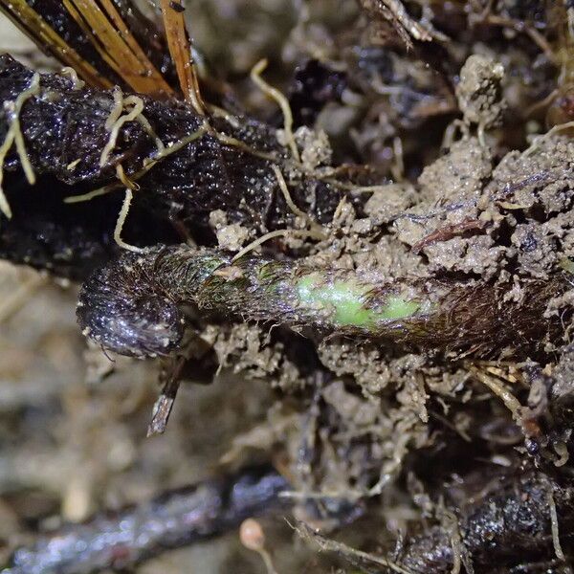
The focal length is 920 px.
* **measured distance the thin white root @ (142, 171) to the clod of dirt @ (481, 91):** 2.6 cm
